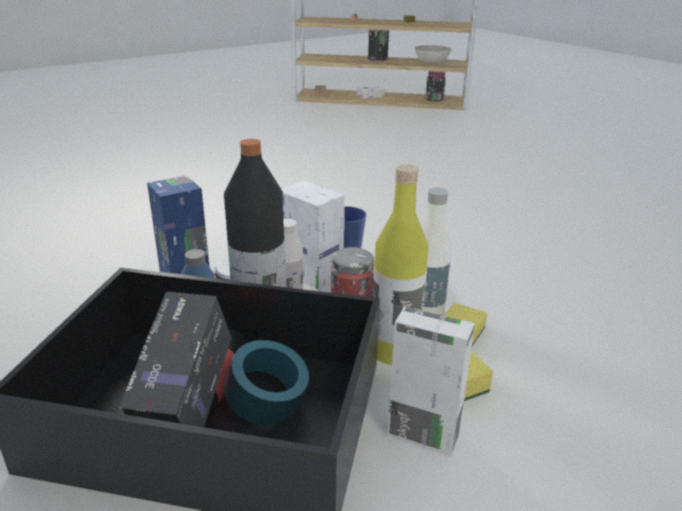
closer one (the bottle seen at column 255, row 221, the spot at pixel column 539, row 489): the spot at pixel column 539, row 489
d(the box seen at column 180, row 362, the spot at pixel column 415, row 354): 27.1 centimetres
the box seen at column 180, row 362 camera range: 69.9 centimetres
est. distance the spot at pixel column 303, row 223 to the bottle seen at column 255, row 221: 20.0 centimetres
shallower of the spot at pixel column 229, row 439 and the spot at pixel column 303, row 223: the spot at pixel column 229, row 439
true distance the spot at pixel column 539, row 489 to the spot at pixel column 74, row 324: 62.6 centimetres
